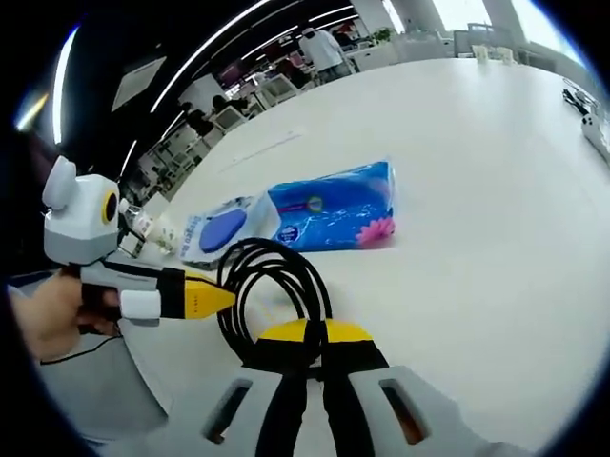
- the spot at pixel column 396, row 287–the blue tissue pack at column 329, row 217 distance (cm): 9.6
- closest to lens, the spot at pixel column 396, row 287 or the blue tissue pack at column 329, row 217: spot at pixel column 396, row 287
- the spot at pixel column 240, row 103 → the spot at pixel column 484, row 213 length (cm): 330.3
